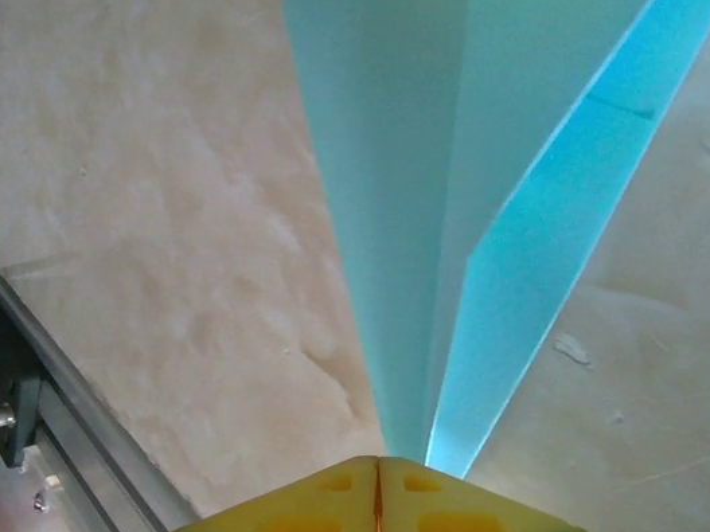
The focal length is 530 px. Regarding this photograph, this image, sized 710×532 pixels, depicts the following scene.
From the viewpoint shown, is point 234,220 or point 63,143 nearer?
point 234,220

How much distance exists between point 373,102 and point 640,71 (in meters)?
0.059

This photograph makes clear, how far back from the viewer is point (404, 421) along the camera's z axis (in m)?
0.125

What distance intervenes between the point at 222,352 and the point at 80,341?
10.9 centimetres

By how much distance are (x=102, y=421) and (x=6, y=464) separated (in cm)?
11.6

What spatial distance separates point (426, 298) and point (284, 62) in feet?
0.252

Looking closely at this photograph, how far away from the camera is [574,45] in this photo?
0.095 metres

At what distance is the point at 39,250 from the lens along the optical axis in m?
0.269

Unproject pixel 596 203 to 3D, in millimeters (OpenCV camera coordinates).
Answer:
(44, -11, 94)

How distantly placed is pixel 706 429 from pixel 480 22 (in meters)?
0.086

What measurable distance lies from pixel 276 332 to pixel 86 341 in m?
0.130

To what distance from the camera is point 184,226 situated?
18.2 cm

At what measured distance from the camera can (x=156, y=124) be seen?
0.190 metres

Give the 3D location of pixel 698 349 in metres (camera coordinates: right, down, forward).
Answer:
(0.057, 0.014, 0.084)

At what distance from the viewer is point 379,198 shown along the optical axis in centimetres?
12.6

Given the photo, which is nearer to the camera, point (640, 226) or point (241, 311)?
point (640, 226)

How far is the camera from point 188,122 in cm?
17.7

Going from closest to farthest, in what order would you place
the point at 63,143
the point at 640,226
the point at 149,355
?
the point at 640,226, the point at 149,355, the point at 63,143

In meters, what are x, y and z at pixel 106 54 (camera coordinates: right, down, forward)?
(-0.097, -0.082, 0.211)

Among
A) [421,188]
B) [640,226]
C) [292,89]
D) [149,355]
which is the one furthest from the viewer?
[149,355]

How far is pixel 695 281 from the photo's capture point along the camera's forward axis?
0.276 feet

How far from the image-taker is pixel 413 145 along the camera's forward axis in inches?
4.70

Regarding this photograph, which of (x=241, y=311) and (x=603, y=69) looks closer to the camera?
(x=603, y=69)
